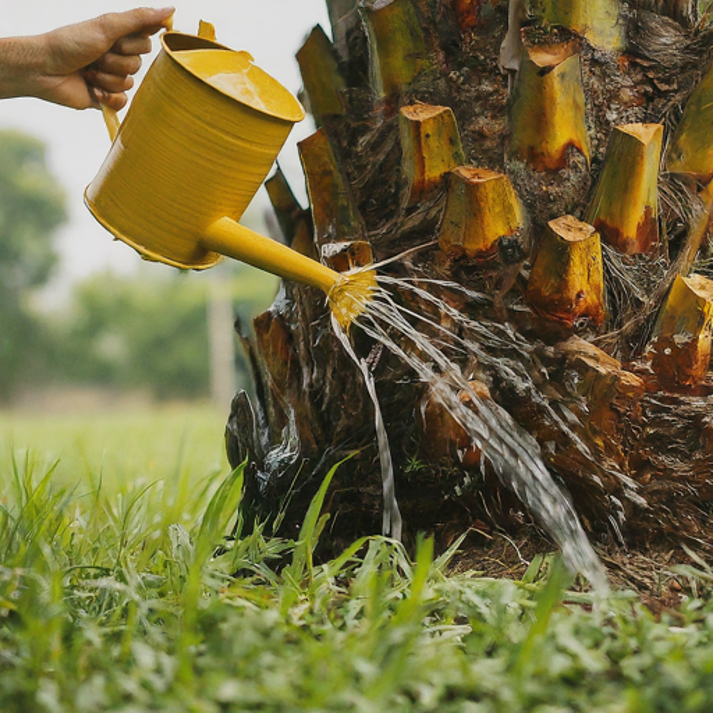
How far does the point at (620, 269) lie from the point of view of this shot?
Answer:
1138 mm
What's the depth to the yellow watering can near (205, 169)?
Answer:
1061 mm
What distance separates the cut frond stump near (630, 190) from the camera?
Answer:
1117 mm
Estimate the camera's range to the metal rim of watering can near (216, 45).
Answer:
1120 mm
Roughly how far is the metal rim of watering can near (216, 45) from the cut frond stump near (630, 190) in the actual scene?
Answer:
433 mm
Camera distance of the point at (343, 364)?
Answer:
1206 mm
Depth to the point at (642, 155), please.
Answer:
1107 mm
